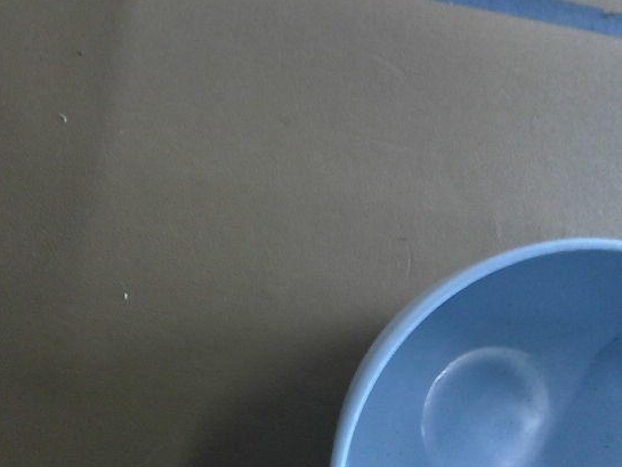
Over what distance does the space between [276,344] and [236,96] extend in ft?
0.287

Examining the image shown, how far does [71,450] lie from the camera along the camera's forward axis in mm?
178

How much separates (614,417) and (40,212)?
0.689 ft

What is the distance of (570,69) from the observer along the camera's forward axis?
19.7 cm

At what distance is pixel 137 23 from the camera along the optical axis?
0.181 m

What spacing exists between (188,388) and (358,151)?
0.333ft

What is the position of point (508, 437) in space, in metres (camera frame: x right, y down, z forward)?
(0.069, 0.072, 0.188)

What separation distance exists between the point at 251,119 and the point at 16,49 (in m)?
0.082

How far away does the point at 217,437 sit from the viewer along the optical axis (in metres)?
0.184

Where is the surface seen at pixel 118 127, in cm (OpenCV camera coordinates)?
(-6.6, -3.6, 18.0)

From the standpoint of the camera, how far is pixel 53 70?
0.178 meters

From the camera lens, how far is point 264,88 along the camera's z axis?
0.607 ft

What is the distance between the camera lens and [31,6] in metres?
0.177

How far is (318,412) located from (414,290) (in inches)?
2.15

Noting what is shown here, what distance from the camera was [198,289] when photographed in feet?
0.600

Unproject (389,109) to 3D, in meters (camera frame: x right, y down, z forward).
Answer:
(0.028, -0.045, 0.190)

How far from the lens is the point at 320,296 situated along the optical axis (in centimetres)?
18.7

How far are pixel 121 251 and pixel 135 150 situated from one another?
0.115 ft
